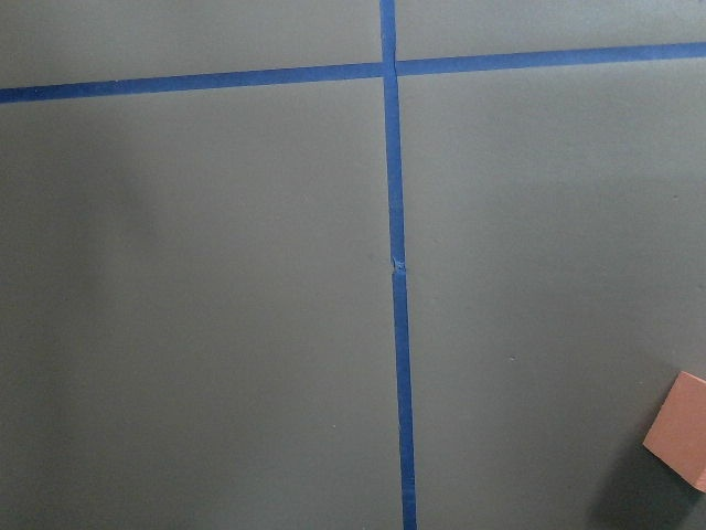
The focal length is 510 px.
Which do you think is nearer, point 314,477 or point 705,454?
point 705,454

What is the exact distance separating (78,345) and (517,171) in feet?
1.104

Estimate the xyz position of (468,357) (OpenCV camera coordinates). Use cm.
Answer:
(8.1, 6.3, 36.4)

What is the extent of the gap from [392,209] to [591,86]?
15.5 cm

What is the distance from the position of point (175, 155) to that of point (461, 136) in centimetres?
19.8

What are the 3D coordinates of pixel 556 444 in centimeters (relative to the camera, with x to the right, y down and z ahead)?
(14.5, 12.6, 36.8)

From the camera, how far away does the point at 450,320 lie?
1.187 ft

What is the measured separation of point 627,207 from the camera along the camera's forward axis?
1.144 feet

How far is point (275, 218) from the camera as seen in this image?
1.179ft

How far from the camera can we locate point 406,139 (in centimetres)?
35.1

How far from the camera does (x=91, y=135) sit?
0.359m

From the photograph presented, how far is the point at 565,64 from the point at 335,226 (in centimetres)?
18.8

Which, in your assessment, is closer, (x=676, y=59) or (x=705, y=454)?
(x=705, y=454)

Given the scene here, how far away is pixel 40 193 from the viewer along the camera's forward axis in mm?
365

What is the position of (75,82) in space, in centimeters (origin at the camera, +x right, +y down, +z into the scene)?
(-19.3, -12.9, 35.6)

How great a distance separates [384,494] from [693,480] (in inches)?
7.83

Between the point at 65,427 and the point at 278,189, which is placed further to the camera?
the point at 65,427

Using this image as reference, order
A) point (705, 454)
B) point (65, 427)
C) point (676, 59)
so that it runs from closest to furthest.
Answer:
point (705, 454), point (676, 59), point (65, 427)

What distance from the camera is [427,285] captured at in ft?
1.181

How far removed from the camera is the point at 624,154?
0.345 meters

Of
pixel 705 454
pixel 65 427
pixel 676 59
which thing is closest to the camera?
pixel 705 454

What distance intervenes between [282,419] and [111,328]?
0.461 feet

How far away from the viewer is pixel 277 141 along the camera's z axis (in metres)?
0.354
